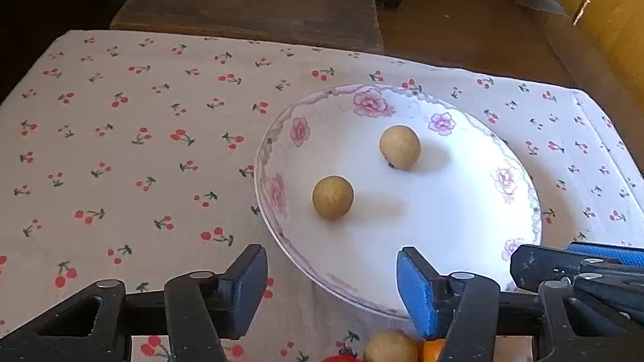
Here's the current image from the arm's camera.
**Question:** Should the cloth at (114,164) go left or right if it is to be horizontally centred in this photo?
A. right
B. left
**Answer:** A. right

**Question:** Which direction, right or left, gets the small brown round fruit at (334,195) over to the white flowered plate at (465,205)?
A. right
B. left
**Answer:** A. right

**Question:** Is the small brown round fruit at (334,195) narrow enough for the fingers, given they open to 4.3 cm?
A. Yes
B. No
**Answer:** A. Yes

